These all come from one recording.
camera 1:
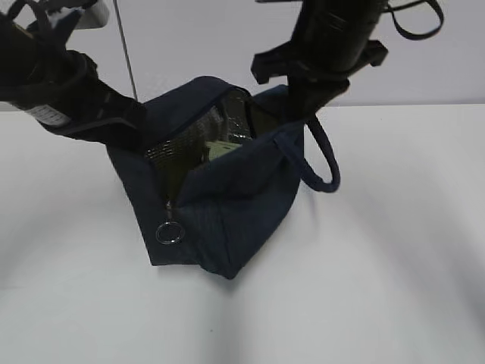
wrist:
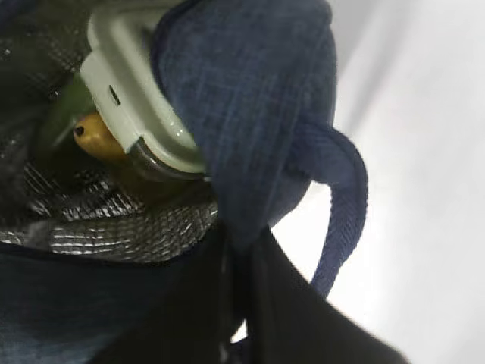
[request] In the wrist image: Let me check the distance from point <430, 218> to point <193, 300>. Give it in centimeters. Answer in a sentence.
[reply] That's roughly 27.9 cm.
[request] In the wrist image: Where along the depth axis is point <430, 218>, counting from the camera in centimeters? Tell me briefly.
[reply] Close to 30.3 cm.
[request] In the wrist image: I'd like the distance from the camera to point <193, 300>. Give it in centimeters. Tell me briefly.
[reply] Depth: 7.6 cm.
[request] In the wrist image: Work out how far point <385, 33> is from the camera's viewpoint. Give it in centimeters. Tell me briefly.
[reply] Around 29.9 cm.
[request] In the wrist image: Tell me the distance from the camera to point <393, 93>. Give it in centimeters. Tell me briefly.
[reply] About 30.0 cm.
